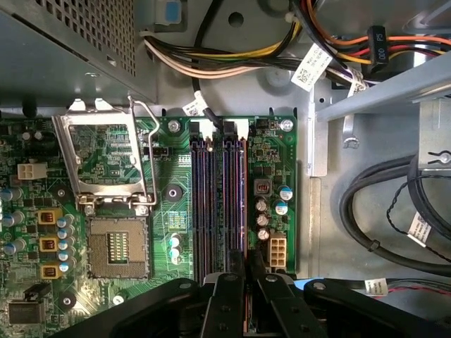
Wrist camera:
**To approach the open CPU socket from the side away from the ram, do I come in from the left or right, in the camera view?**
left

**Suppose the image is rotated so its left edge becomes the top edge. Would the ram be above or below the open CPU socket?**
below

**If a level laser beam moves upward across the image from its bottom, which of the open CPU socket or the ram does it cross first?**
the open CPU socket

